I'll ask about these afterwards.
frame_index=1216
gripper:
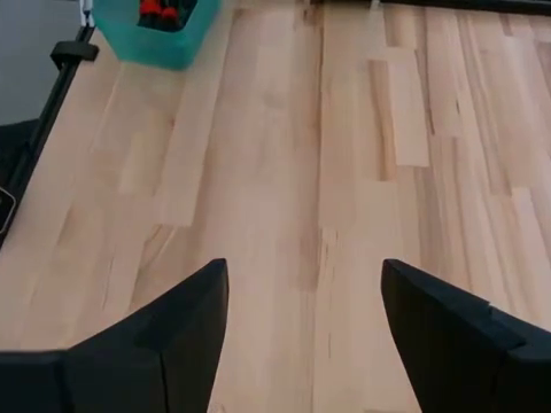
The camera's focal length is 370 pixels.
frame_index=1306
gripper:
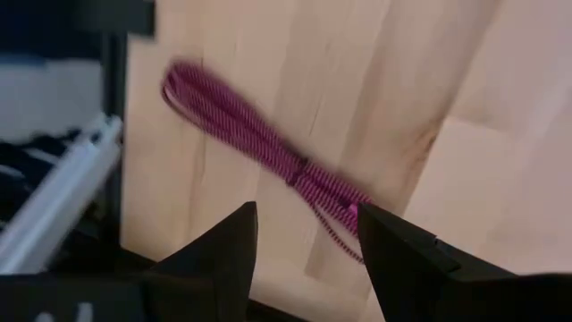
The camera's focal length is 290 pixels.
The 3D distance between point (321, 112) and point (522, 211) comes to 12.4 cm.
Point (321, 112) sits 17.0 cm from the camera.
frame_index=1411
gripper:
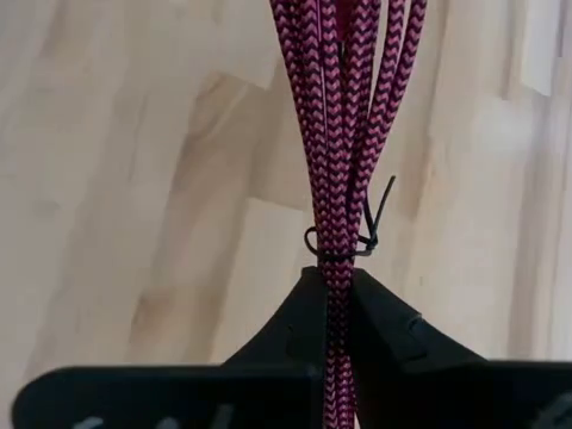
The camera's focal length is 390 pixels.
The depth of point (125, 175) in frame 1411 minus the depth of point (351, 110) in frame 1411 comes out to 15.4 cm.
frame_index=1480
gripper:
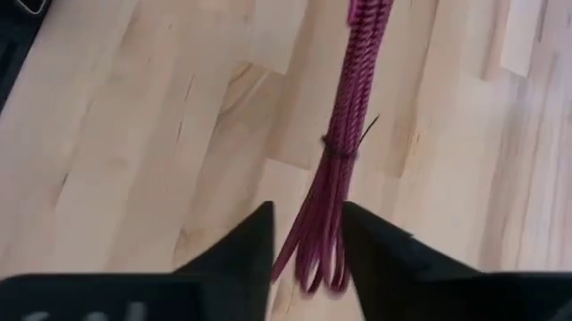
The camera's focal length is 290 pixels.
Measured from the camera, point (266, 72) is 26.5 cm away.
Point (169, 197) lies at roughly 23.7 cm from the camera.
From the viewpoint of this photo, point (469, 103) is 31.6 cm away.
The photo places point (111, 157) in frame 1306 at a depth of 20.6 cm.
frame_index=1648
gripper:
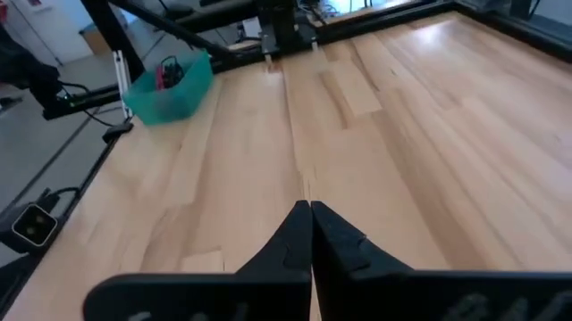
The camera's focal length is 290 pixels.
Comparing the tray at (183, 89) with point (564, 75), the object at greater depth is the tray at (183, 89).
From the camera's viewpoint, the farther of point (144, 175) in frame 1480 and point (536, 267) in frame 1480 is point (536, 267) in frame 1480.
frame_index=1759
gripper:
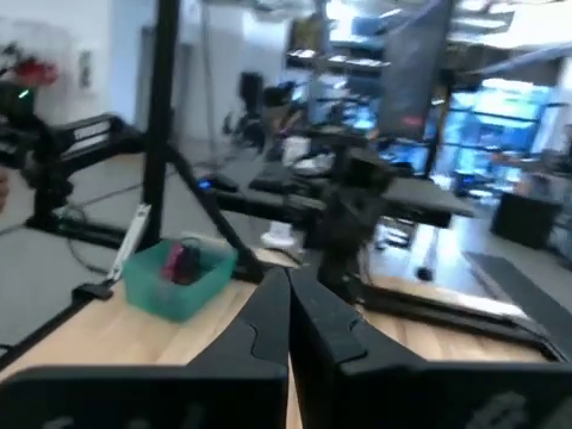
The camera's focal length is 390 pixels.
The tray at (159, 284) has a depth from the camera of 54.7 cm.
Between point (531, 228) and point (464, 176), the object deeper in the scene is point (464, 176).
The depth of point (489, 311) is 77.5 cm.
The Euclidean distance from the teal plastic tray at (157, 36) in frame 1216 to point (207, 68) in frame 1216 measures 8.0 cm.
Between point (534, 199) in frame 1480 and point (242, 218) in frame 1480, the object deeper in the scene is point (534, 199) in frame 1480.
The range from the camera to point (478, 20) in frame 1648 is 55.5 cm.
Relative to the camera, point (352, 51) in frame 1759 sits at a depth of 481.3 cm.
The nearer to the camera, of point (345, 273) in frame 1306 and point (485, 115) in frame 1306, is point (485, 115) in frame 1306.
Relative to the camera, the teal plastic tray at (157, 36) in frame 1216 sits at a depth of 45.7 cm.
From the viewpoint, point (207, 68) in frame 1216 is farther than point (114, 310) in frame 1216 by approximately 15.0 cm.
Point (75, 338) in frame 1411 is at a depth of 22.4 cm.
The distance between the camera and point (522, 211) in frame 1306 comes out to 15.8 cm.
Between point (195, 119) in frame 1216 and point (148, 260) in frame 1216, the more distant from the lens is point (195, 119) in frame 1216.
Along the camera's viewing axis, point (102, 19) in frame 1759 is 475.9 cm out.
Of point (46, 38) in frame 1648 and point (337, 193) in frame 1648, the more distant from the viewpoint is point (46, 38) in frame 1648.
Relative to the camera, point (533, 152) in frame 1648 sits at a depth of 30.0 cm.
